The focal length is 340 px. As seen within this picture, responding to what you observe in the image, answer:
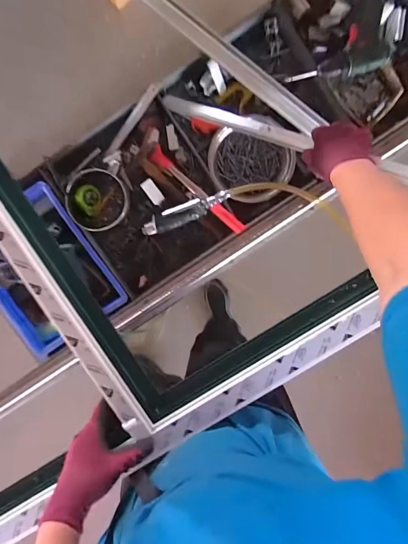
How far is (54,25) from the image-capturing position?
3.822 ft

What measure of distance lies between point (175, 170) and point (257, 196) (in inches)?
8.53

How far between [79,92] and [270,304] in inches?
46.16

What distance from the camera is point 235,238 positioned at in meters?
0.750

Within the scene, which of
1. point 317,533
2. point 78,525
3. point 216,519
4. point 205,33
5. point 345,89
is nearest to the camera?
point 317,533

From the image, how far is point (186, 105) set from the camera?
0.820 meters

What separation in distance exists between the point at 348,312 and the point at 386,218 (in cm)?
19.5

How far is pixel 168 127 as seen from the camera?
831 mm

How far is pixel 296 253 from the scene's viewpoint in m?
1.352

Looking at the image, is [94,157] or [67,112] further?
[67,112]

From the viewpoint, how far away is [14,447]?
85.8 cm

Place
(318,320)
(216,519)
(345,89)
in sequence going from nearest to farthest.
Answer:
(216,519)
(318,320)
(345,89)

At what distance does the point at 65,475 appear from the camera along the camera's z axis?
0.480 metres

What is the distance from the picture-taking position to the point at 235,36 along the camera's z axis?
2.668ft

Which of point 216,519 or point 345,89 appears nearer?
point 216,519

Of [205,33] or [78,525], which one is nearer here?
[78,525]

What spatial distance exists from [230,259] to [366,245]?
12.42 inches

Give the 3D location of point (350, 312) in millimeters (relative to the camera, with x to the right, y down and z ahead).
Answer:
(222, 60, 528)

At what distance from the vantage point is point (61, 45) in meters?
1.220

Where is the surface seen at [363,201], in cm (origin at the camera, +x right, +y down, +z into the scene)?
(20.1, -8.9, 43.2)

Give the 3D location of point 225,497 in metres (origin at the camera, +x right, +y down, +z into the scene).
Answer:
(0.020, 0.220, 0.344)

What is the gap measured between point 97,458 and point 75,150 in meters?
0.647

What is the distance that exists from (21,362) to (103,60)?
4.038ft
